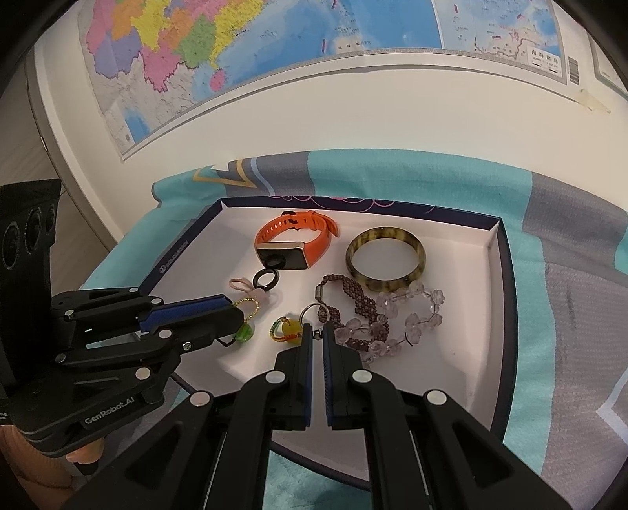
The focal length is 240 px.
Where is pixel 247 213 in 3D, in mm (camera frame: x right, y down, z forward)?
(-79, -67, 265)

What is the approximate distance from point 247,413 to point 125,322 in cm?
10.9

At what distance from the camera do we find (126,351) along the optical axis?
0.078 meters

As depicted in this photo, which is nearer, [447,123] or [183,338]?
[183,338]

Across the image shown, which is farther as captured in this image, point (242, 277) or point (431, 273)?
point (242, 277)

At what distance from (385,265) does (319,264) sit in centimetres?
5.3

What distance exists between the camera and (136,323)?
0.116 meters

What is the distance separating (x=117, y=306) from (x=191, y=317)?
0.054 meters

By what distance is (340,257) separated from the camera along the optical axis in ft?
0.639

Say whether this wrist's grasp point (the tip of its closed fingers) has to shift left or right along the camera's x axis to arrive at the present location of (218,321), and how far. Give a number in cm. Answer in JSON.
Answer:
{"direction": "left", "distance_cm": 5.6}

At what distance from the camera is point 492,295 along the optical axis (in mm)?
136

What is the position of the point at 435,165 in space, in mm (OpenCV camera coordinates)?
(121, -106, 203)

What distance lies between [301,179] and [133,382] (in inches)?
10.84

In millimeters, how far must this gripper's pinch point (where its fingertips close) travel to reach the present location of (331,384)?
52

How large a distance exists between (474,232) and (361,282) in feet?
0.337

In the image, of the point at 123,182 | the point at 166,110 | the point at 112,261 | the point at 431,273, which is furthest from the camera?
the point at 123,182

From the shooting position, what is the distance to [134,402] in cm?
6.8

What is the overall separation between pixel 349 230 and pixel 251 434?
0.183m

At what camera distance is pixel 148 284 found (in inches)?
8.07

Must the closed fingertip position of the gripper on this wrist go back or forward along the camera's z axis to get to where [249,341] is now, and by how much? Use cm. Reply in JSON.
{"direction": "forward", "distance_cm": 3.5}

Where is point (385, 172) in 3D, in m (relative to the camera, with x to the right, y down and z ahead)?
(0.074, -0.105, 0.232)

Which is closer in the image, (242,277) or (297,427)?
(297,427)

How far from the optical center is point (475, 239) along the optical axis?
0.536 ft

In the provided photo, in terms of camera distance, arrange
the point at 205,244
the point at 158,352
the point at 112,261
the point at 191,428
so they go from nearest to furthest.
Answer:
the point at 191,428, the point at 158,352, the point at 205,244, the point at 112,261

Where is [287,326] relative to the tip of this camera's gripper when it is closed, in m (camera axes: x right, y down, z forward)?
(-0.019, -0.001, 0.025)

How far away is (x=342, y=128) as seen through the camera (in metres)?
0.236

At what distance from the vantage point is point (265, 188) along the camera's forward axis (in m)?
0.327
